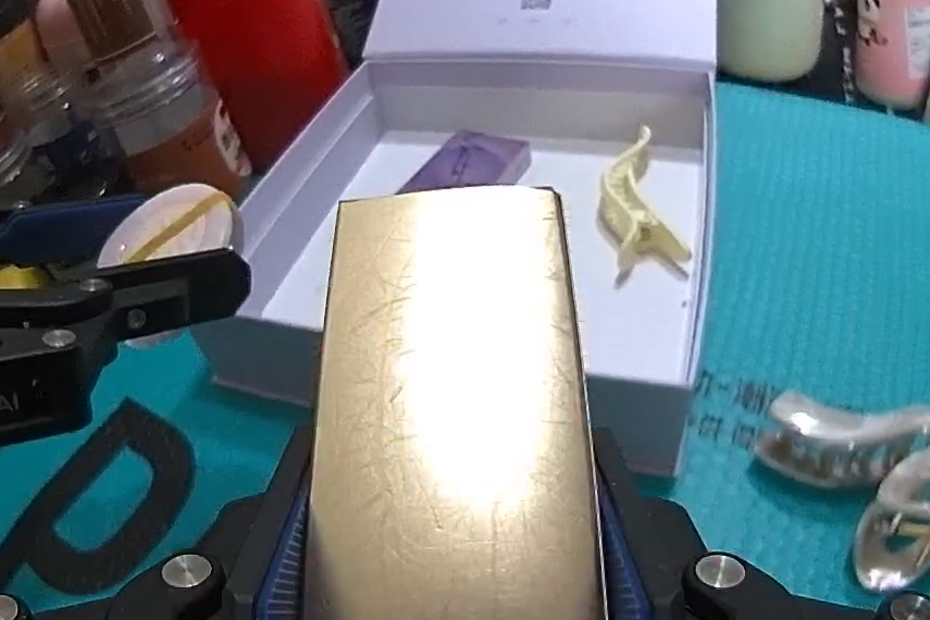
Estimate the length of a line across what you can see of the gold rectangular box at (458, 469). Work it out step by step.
True size ≈ 4.3 cm
Edge pixels: (312, 469), (592, 469)
Size in pixels = 592 − 312 = 280 px
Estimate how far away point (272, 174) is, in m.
0.345
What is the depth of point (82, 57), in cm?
38.3
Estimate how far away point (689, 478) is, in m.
0.242
